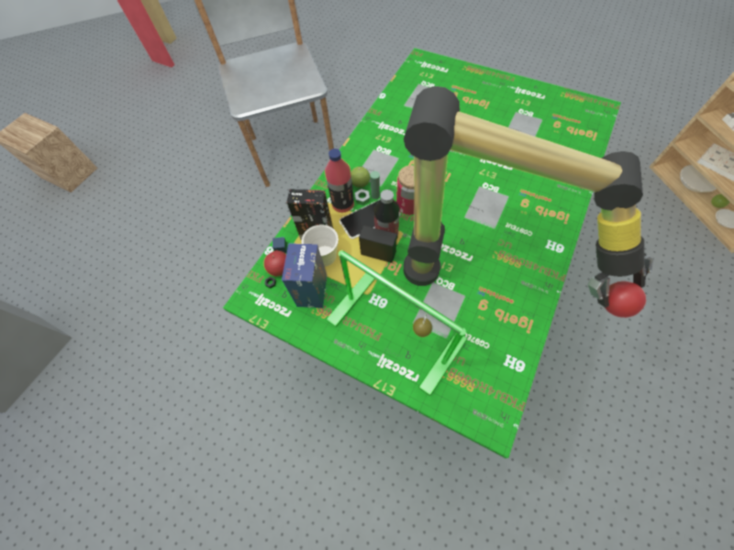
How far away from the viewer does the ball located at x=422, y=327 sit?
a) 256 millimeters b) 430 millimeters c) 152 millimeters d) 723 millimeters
d) 723 millimeters
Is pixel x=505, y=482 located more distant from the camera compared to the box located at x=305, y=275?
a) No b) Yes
b) Yes
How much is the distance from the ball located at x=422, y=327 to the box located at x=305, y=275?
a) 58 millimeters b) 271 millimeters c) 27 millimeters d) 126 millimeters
b) 271 millimeters
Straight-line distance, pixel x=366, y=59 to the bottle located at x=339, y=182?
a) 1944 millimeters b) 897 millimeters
a) 1944 millimeters
